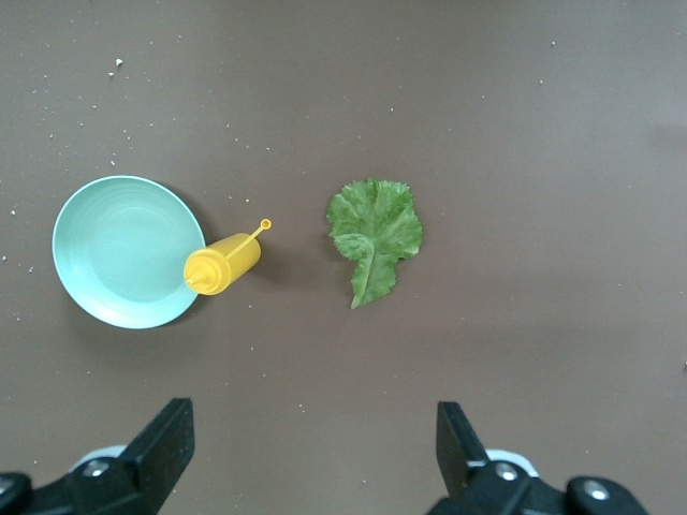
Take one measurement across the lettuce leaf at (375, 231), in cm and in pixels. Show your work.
Physical size ≈ 14.3 cm
Opposite edges: (360, 181), (392, 287)
Apparent size = √((392 - 360)² + (287 - 181)²) = 111 px
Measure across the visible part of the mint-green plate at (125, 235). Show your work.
Physical size ≈ 19.7 cm
Opposite edges: (114, 324), (139, 177)
Apparent size = √((139 - 114)² + (324 - 177)²) = 149 px
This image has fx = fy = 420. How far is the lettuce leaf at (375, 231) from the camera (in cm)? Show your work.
Distance = focal length · physical size / apparent size = 420 · 14.3 / 111 = 54.1 cm
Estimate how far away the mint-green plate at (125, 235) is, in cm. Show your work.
Distance = focal length · physical size / apparent size = 420 · 19.7 / 149 = 55.5 cm
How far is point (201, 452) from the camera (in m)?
0.603
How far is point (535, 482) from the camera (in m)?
0.103
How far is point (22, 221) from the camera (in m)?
0.546
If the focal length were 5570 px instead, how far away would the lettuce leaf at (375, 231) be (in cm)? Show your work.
Distance = focal length · physical size / apparent size = 5570 · 14.3 / 111 = 717.6 cm
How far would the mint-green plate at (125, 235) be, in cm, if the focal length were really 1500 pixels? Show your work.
Distance = focal length · physical size / apparent size = 1500 · 19.7 / 149 = 198.3 cm
